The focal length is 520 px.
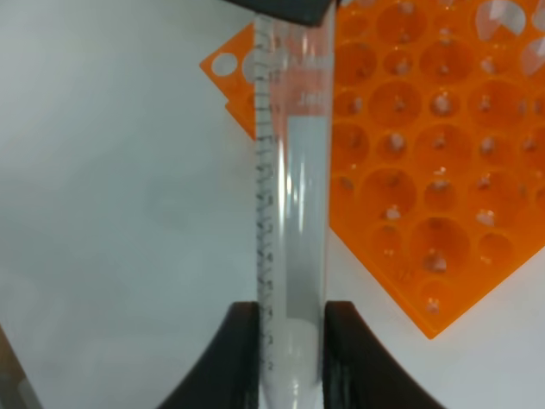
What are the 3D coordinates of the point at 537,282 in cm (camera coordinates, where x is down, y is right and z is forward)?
(2.9, 9.8, 19.5)

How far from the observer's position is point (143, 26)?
0.26 metres

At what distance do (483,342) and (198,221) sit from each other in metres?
0.12

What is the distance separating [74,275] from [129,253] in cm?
2.6

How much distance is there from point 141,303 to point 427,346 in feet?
0.39

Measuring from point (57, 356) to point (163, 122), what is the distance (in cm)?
11.3

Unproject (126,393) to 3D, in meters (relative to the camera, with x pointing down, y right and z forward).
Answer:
(0.078, -0.060, 0.219)

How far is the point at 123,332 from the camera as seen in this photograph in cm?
22.5

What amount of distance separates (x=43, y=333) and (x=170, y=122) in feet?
0.35

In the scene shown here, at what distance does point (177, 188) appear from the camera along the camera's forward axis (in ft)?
0.78

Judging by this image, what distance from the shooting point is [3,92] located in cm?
26.2

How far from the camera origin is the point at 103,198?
241 mm

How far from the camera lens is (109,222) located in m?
0.24

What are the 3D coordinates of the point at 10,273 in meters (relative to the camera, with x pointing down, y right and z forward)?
(0.031, -0.117, 0.238)

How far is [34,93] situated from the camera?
0.26 m

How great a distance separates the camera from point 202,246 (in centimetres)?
22.9

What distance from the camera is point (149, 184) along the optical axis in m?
0.24
